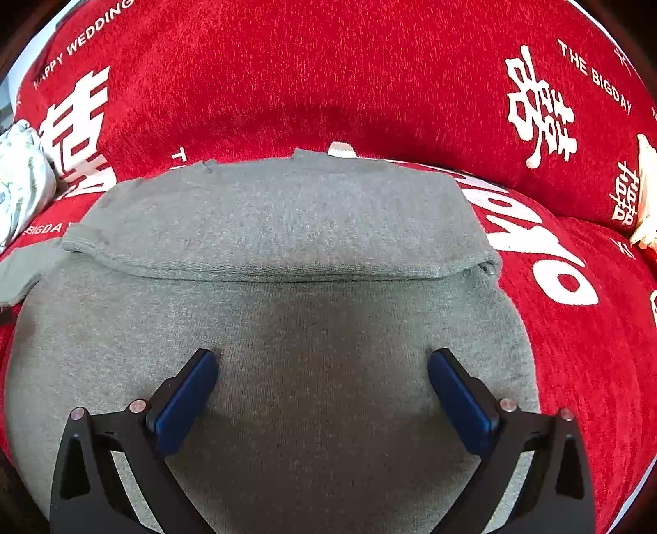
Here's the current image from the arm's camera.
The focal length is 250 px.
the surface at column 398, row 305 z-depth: 13.0 centimetres
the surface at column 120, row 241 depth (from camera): 17.2 centimetres
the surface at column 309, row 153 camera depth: 27.5 centimetres
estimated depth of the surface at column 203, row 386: 9.1 centimetres
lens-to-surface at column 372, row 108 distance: 24.5 centimetres
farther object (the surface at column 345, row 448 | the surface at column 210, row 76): The surface at column 210, row 76
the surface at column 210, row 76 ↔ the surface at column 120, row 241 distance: 23.9 centimetres
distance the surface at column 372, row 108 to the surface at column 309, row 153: 9.6 centimetres
